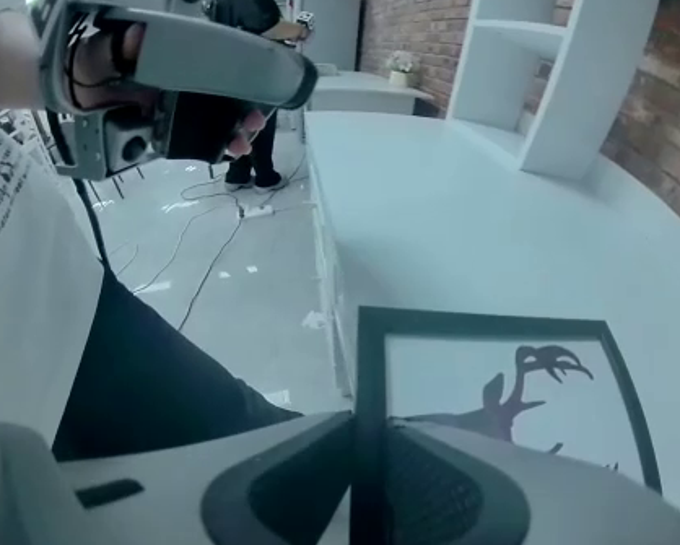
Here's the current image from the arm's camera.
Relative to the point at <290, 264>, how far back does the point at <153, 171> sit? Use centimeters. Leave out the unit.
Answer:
101.8
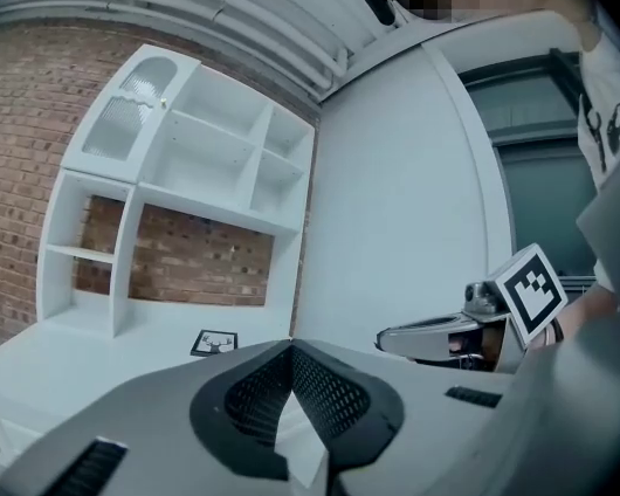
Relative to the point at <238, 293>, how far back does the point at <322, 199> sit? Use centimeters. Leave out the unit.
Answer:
33.9
